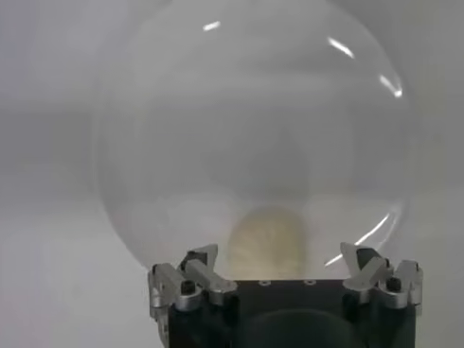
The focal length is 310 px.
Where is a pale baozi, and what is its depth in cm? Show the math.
Location: (265, 241)
Opposite edges: (228, 243), (306, 243)
Size in the image = 306 - 228 = 78 px
True size ≈ 8.2 cm
Depth = focal length × true size / size in the image = 310 × 8.2 / 78 = 32.6 cm
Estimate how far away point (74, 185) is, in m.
0.305
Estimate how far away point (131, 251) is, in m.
0.311
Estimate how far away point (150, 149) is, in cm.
30.6
